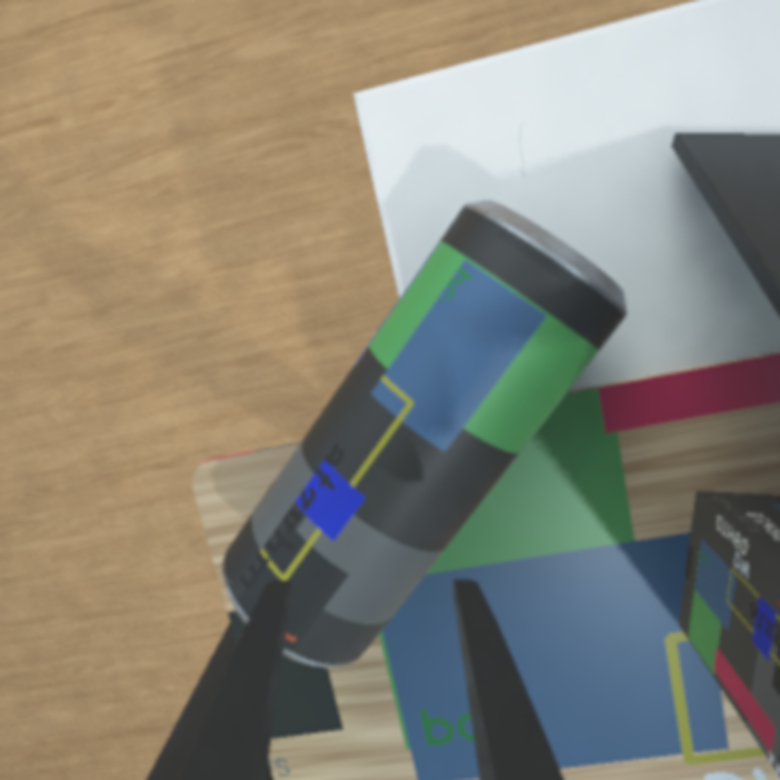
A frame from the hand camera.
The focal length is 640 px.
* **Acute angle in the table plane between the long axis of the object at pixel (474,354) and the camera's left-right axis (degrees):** 55
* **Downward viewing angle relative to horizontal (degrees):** 77
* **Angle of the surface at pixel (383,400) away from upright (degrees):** 55
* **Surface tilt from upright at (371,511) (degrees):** 87
